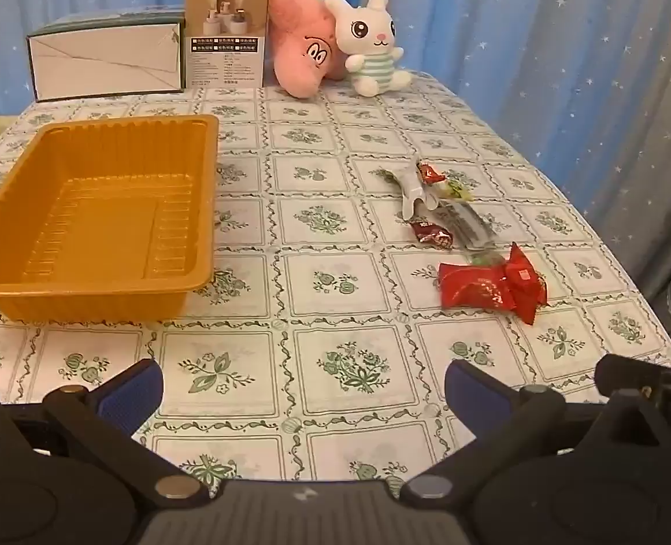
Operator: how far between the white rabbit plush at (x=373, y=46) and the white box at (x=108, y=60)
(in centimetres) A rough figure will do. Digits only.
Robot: 44
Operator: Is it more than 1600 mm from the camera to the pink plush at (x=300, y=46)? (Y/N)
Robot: N
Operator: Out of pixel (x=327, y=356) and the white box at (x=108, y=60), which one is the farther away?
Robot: white box at (x=108, y=60)
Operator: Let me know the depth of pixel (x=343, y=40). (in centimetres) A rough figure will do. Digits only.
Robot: 64
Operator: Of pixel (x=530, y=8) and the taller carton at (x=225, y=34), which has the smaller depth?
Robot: taller carton at (x=225, y=34)
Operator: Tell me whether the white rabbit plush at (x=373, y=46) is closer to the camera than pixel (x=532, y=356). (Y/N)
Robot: N
